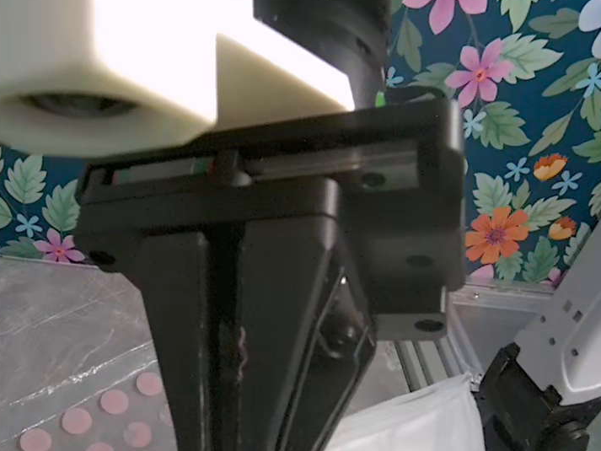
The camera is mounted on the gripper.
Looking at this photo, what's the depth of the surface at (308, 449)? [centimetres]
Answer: That's 12.9 centimetres.
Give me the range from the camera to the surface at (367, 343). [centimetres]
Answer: Roughly 15.7 centimetres from the viewpoint.
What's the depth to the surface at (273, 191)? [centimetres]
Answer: I'd say 12.5 centimetres.
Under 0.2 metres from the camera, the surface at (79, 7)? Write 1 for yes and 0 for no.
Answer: 1
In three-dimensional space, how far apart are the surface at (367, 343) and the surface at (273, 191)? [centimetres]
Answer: Roughly 5.5 centimetres in a straight line.
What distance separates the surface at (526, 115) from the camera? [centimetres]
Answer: About 72.9 centimetres.
